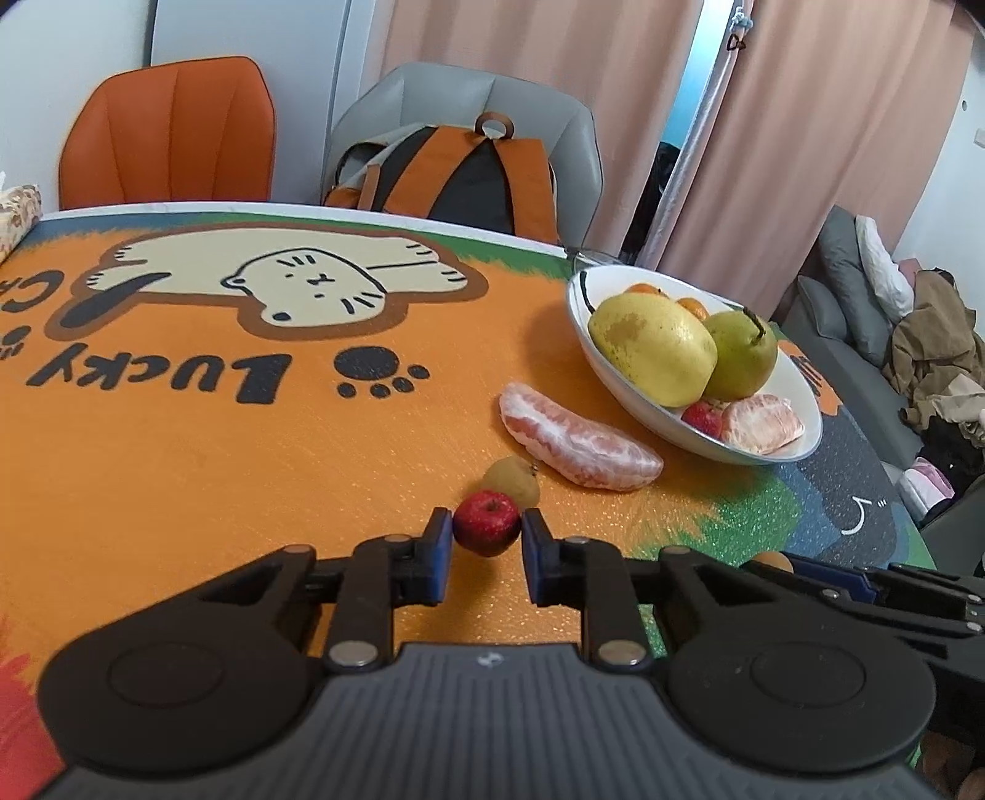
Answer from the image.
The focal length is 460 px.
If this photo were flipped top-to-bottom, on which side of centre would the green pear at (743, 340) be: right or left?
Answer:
right
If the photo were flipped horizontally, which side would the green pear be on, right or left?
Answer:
left
